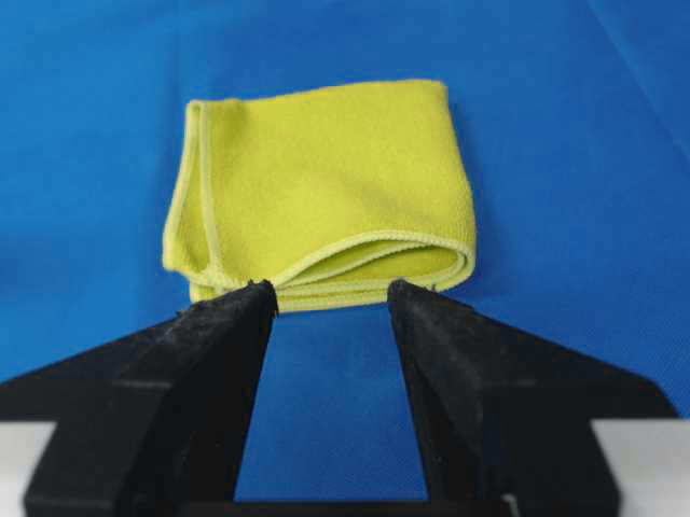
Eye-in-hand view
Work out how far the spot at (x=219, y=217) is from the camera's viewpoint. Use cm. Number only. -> 37.1
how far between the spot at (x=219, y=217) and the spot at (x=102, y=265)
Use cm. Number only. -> 7.0
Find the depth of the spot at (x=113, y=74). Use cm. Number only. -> 49.8
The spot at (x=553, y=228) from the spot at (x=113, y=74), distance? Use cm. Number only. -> 32.6
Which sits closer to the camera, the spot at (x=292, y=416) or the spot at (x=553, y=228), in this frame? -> spot at (x=292, y=416)
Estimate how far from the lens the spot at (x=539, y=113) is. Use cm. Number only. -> 41.8
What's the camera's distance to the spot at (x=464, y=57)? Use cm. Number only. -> 46.0
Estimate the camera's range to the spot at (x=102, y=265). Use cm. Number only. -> 38.1
